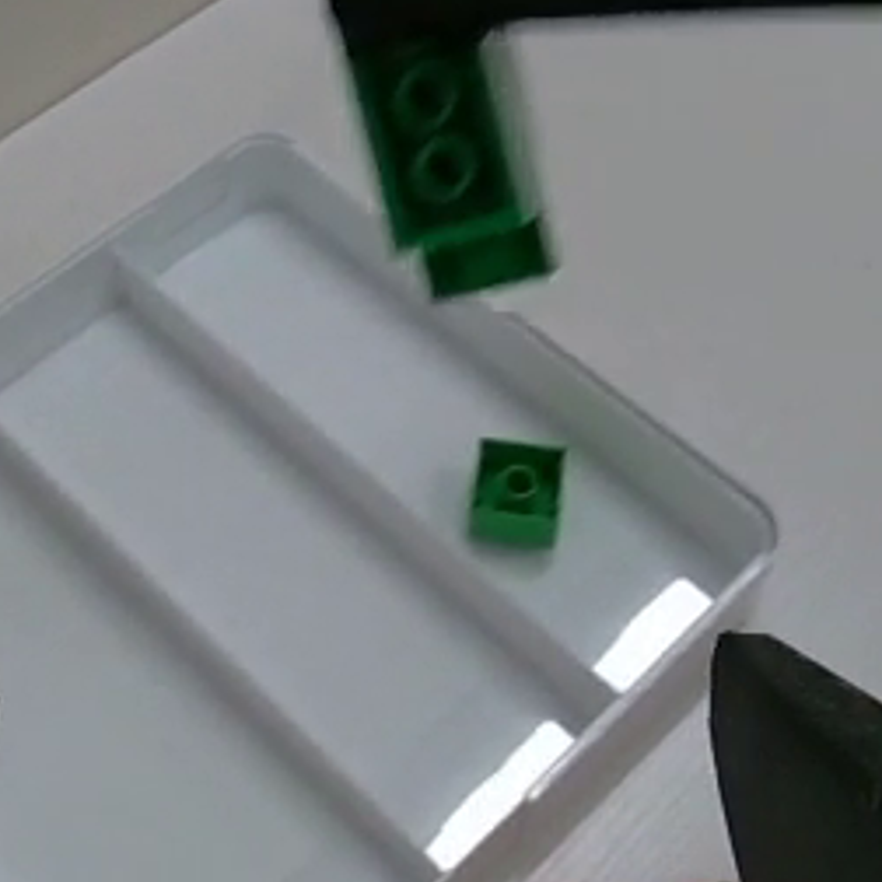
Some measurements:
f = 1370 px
Operator: Determine if the small green brick located at column 516, row 477 sits right or left of the white tray located at column 183, row 477 in the picture.
A. left B. right
Robot: B
Operator: Is a finger opening of 70 millimeters too small for the small green brick located at column 516, row 477?
A. No B. Yes
Robot: A
